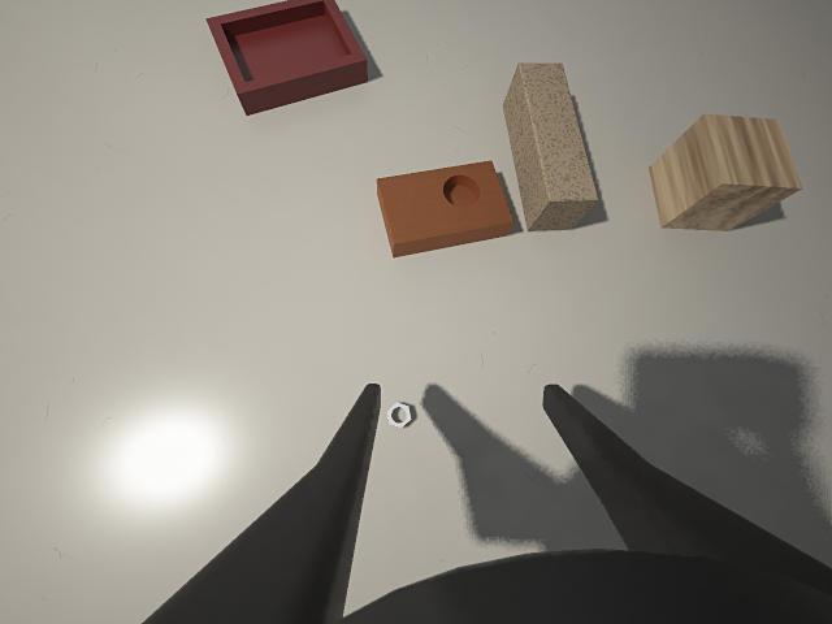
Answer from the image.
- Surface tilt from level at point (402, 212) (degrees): 0
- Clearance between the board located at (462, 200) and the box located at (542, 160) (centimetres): 1.2
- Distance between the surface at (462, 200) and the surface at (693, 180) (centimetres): 11.6
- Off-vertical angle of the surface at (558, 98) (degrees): 90
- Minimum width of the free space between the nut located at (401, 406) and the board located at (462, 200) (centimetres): 7.2
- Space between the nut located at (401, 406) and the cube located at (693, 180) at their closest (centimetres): 17.3
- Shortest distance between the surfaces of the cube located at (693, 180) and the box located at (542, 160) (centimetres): 5.4
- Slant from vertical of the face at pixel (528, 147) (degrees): 0
